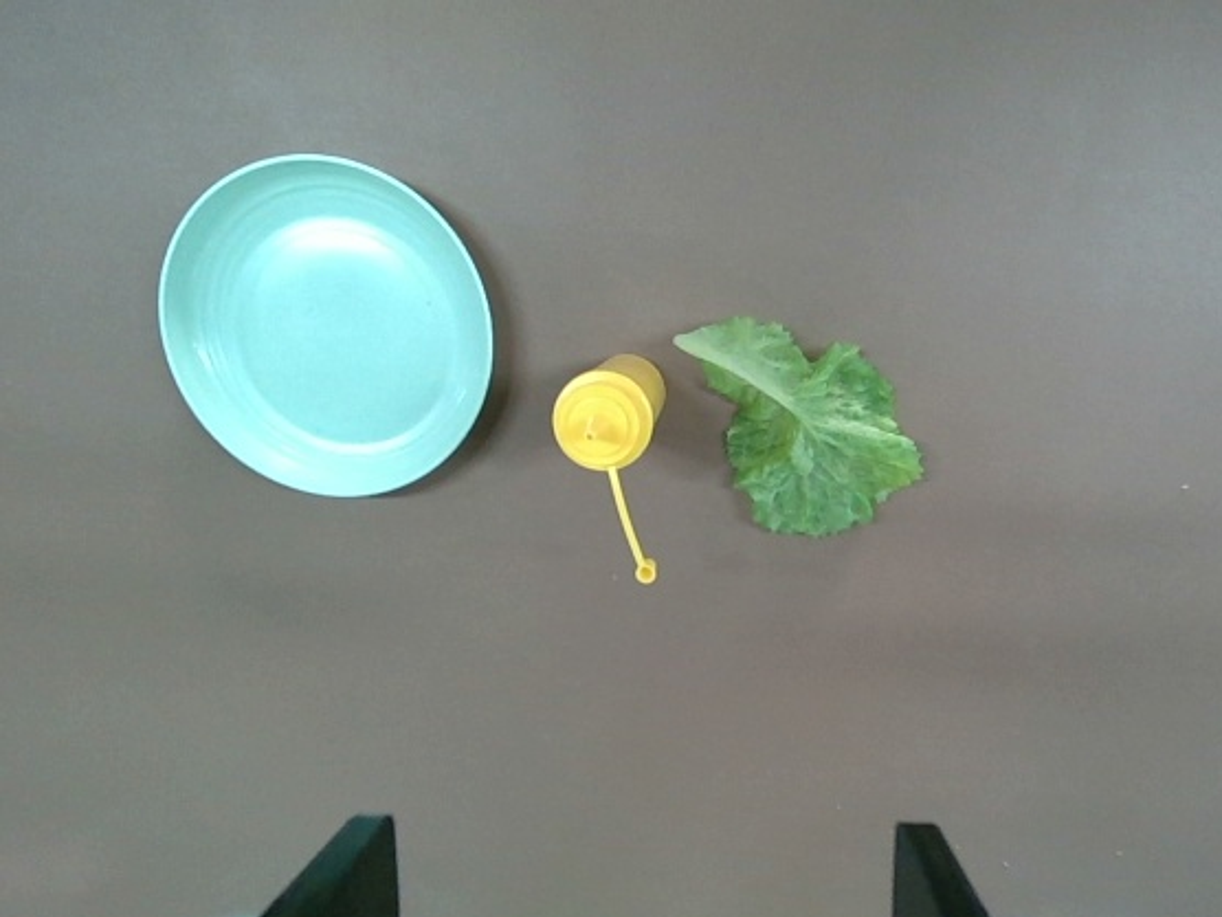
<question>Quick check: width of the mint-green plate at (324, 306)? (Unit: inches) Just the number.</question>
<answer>7.8</answer>
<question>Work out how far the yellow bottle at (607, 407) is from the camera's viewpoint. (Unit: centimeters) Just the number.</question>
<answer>39.1</answer>
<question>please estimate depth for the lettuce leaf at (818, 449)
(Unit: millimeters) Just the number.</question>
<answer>530</answer>
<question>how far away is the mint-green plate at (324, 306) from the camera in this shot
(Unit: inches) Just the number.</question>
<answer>20.5</answer>
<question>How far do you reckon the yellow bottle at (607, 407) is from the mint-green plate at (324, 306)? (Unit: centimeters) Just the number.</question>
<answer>24.5</answer>
